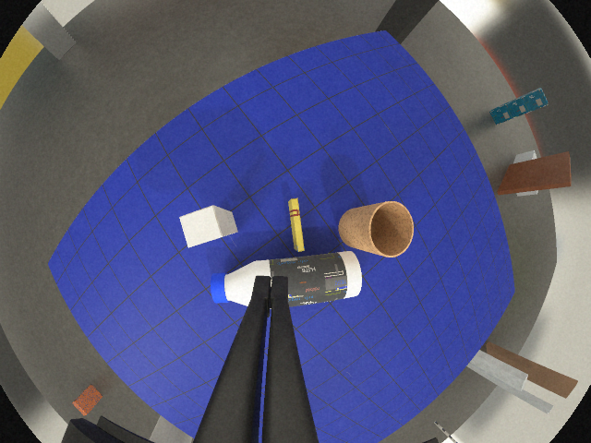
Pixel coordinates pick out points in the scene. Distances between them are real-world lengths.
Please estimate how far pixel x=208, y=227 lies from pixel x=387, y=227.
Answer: 0.176 m
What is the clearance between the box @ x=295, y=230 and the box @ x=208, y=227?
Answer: 0.058 m
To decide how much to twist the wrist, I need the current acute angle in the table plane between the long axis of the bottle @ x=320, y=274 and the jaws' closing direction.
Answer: 5°
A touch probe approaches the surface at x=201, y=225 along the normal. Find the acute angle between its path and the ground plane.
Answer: 90°
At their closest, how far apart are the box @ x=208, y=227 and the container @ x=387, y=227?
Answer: 0.111 m
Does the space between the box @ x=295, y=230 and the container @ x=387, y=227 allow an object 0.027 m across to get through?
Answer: Yes
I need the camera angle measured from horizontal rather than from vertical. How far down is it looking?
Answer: 81°
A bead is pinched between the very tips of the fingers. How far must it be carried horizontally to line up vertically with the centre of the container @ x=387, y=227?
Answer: 0.108 m
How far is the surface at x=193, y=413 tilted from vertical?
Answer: 90°
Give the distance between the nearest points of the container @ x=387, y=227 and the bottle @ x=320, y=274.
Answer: 0.006 m
